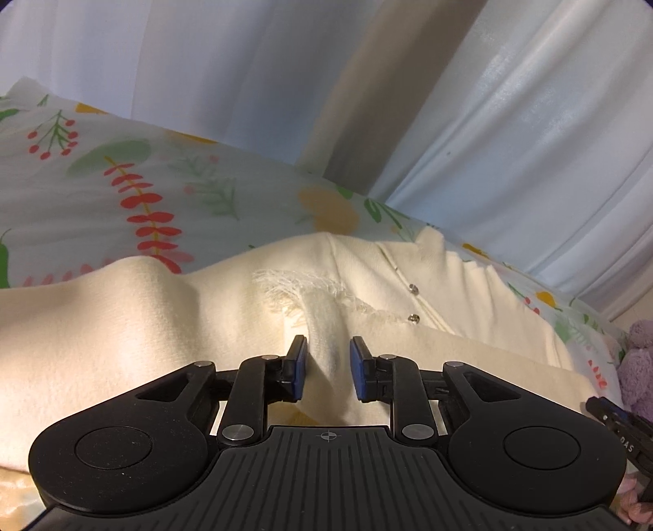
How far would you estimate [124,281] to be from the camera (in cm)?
13.5

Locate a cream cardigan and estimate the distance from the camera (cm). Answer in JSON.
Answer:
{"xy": [408, 286], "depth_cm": 26.3}

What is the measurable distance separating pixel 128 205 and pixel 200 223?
0.202 ft

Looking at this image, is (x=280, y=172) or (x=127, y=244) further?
(x=280, y=172)

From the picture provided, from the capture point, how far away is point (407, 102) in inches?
11.47

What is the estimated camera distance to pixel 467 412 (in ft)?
0.219

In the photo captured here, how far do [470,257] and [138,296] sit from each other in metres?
0.360

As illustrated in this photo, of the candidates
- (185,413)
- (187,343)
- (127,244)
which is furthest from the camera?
(127,244)

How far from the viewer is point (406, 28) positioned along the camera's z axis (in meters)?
0.218

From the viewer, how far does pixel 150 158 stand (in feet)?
0.760

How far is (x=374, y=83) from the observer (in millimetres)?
268

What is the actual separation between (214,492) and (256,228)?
0.214 metres

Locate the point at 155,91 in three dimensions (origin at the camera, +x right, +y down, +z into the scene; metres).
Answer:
(-0.192, -0.200, 0.258)

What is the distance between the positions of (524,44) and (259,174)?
32.7 centimetres

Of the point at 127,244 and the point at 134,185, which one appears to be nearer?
the point at 127,244

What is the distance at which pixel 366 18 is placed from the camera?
0.214 metres

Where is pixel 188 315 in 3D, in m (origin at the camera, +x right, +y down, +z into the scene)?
(-0.078, 0.025, 0.158)

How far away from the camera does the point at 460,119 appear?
0.299m
